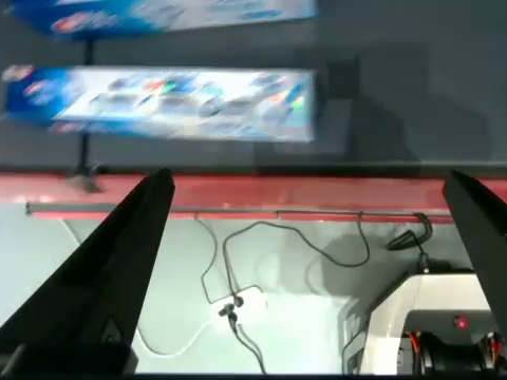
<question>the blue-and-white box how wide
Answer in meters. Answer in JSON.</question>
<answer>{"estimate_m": 0.045}</answer>
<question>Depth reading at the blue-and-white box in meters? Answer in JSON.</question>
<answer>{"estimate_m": 0.215}</answer>
